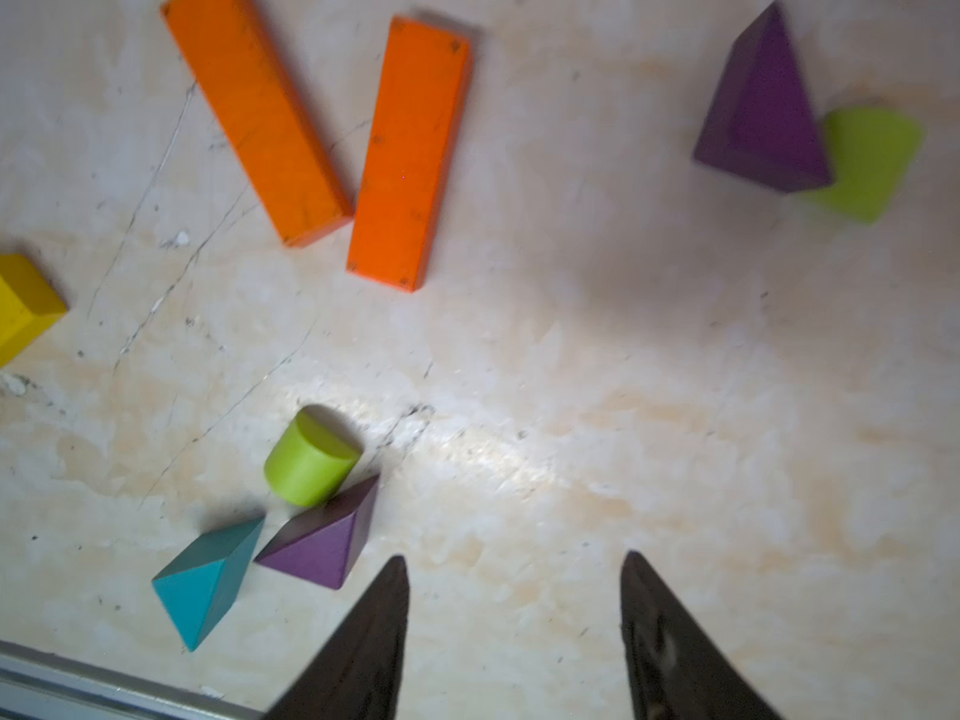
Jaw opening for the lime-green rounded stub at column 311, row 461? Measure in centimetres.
approx. 3.4 cm
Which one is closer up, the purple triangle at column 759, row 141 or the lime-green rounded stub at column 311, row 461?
the purple triangle
